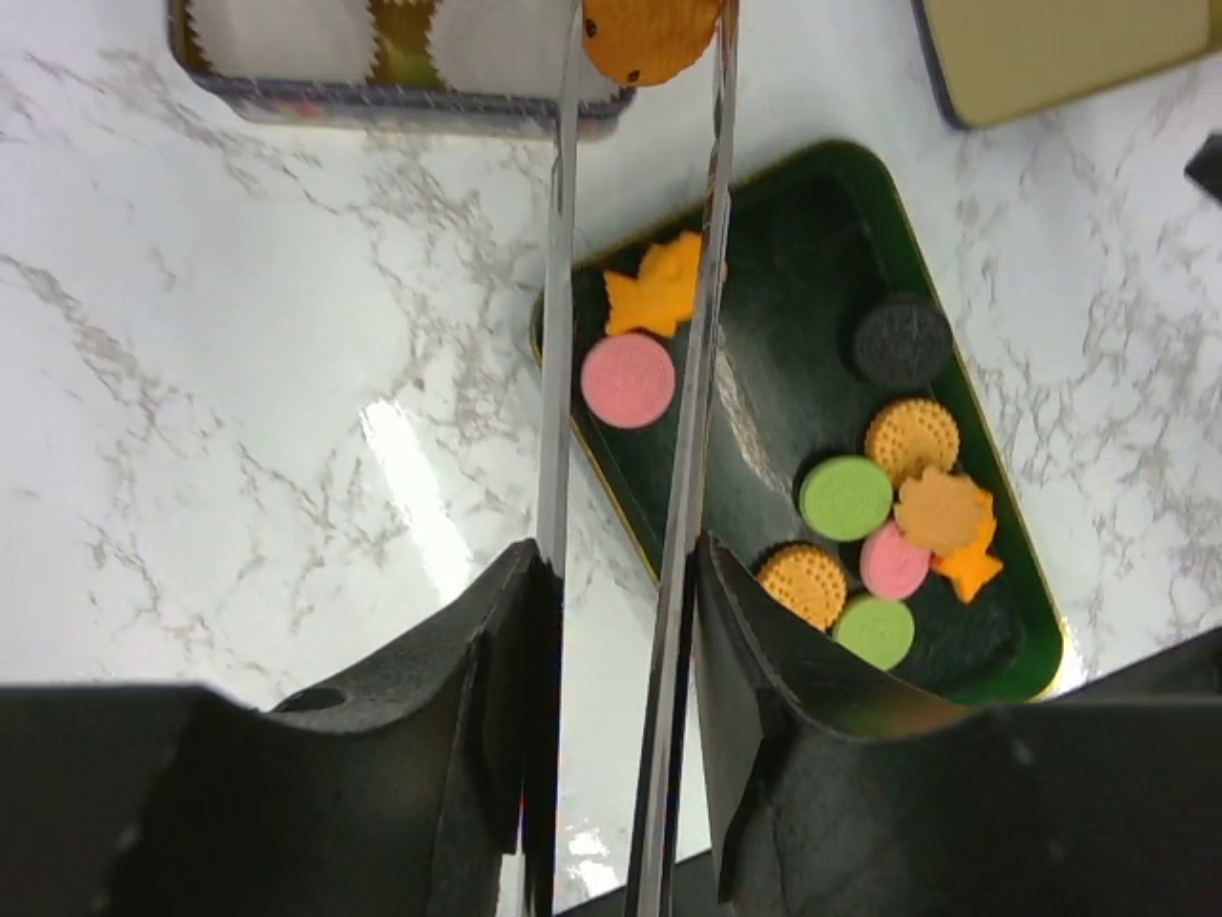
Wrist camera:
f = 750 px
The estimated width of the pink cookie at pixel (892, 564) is 1.2 in.
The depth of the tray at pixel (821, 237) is 14.1 in.
